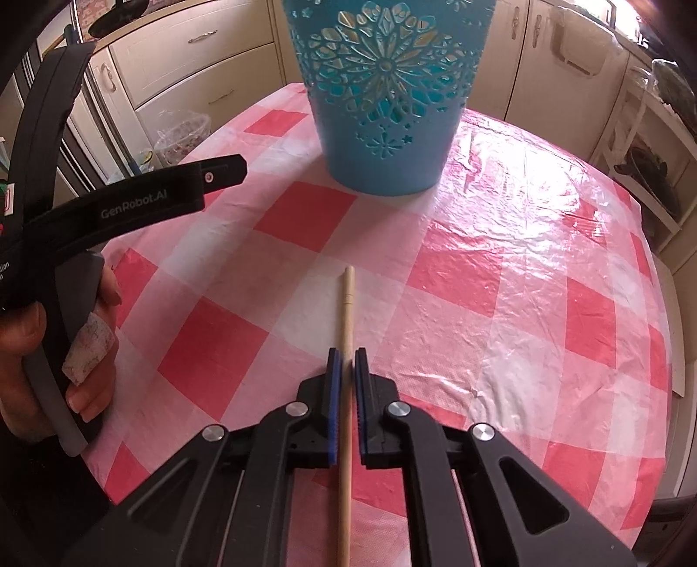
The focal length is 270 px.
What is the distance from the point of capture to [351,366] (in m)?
0.13

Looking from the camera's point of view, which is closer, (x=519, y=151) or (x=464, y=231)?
(x=464, y=231)

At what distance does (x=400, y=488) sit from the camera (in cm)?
9.6

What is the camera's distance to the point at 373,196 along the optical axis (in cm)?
18.6

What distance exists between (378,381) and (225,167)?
128 mm

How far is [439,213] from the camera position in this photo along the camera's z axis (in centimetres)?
17.5

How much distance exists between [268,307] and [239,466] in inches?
3.75

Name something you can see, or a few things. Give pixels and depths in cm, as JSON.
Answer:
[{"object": "teal cut-out basket", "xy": [388, 131], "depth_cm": 13.4}, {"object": "wooden chopstick", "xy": [346, 332], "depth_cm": 13.5}]

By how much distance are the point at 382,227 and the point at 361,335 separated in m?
0.07

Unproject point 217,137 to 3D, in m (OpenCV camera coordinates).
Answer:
(-0.148, -0.174, 0.238)

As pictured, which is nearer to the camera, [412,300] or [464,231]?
[412,300]

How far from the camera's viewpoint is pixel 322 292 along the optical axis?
14.9 cm

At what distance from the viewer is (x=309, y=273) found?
15.5 cm

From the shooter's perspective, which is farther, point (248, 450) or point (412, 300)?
point (412, 300)

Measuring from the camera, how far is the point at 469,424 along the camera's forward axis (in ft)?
0.36

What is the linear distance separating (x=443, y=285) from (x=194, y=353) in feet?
0.49

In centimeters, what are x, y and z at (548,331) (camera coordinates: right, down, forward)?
(12.1, 2.4, 12.8)

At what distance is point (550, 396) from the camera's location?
10.9cm
